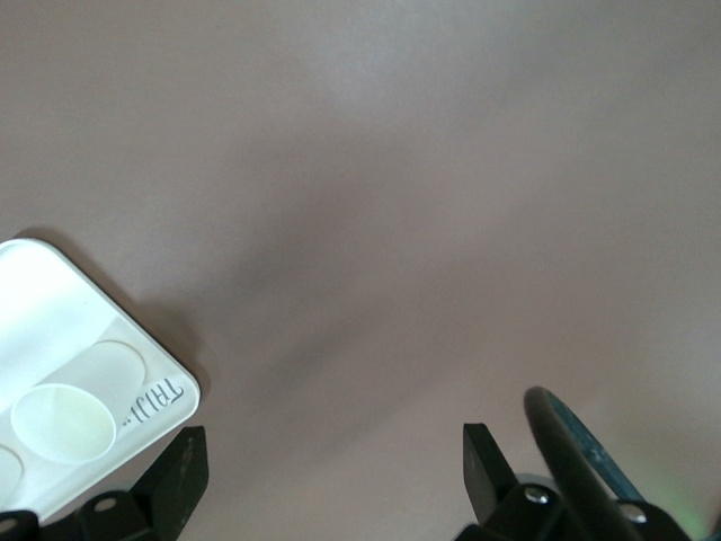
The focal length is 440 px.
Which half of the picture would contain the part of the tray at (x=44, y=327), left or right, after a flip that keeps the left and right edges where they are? left
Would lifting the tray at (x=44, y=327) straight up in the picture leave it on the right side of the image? no
